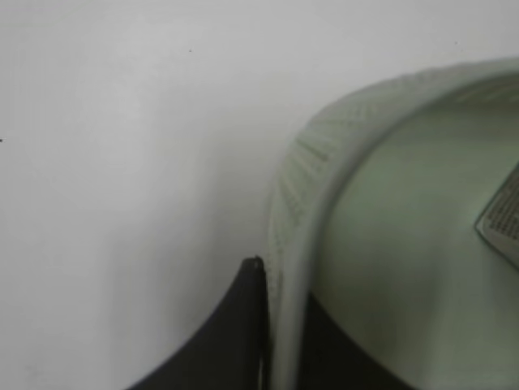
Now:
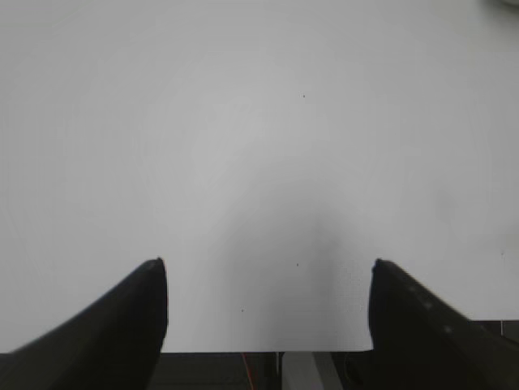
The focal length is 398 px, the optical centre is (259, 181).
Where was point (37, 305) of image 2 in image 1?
out of view
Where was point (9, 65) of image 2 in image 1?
out of view
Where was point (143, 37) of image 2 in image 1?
out of view
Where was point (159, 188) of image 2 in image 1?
out of view
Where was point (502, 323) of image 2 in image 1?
out of view
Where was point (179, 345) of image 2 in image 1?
out of view
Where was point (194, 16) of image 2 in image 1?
out of view
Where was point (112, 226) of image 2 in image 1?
out of view
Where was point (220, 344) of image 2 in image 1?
out of view
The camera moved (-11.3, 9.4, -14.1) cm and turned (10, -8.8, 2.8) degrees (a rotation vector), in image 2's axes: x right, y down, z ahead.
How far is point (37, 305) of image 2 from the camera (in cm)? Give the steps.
Match in image 1: out of view, so can't triangulate
Depth ~ 34.4 cm
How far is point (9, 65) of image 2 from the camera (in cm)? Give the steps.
Match in image 1: out of view, so can't triangulate
Depth ~ 34.9 cm
